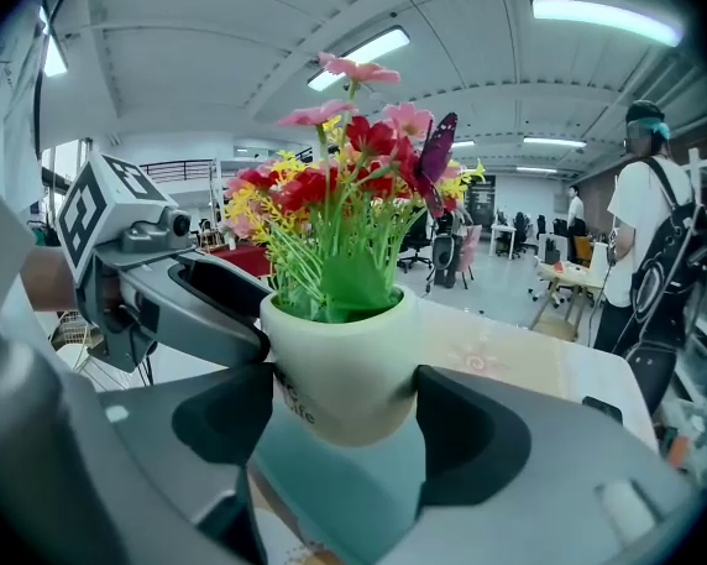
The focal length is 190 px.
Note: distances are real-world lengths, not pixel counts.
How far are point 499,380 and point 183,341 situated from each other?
0.36 m

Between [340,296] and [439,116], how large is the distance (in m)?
4.24

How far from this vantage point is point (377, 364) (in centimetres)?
7.3

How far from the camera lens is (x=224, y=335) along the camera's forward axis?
77 mm

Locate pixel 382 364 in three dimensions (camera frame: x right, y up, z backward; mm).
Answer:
(12, -34, -74)

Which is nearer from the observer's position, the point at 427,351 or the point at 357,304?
the point at 357,304

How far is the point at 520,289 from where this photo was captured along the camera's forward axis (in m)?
2.30

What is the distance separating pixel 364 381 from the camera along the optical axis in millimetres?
73

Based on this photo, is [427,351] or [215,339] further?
[427,351]

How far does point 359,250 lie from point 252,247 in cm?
185.4

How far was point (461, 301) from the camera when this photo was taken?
2.15m

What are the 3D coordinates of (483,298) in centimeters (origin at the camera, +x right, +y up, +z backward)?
(169.9, -21.6, -216.5)

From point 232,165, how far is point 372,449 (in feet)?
9.62

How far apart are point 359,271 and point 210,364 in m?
0.36

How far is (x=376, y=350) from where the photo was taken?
0.07 m

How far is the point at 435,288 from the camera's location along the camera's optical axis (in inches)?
98.98

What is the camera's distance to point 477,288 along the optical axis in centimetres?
243.7

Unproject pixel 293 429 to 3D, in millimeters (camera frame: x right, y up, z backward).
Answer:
(-68, -173, -180)

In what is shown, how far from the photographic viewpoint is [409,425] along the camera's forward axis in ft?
0.60

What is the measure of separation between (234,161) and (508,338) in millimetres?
2884
